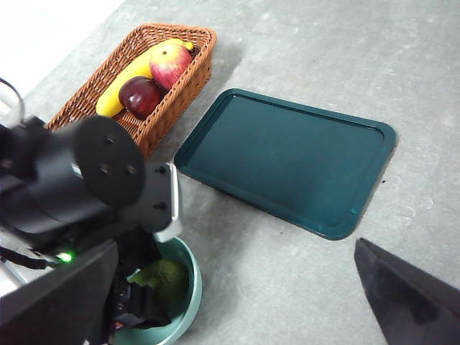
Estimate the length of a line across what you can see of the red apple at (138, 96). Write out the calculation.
Physical size ≈ 5.8 cm
Edges: (128, 109), (153, 80)
Apparent size = √((153 - 128)² + (109 - 80)²) = 38 px
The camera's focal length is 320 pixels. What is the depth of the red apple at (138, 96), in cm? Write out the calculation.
Depth = focal length × physical size / apparent size = 320 × 5.8 / 38 = 48.8 cm
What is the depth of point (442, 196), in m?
0.34
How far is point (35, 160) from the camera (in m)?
0.19
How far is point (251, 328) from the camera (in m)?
0.33
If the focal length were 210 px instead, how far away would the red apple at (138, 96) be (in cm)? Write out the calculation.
Depth = focal length × physical size / apparent size = 210 × 5.8 / 38 = 32.1 cm
